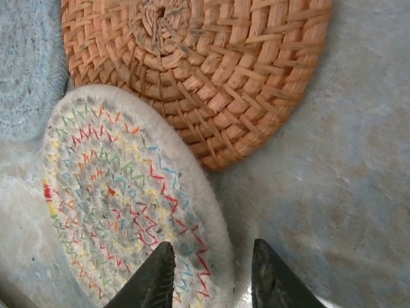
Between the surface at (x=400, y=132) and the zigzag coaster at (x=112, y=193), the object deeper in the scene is the zigzag coaster at (x=112, y=193).
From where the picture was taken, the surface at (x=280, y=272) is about 7.1 cm away.
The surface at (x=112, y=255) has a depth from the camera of 13.0 cm.
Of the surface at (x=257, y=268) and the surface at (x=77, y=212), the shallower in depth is the surface at (x=257, y=268).
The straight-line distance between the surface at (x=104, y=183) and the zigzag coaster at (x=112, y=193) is 0.6 cm.
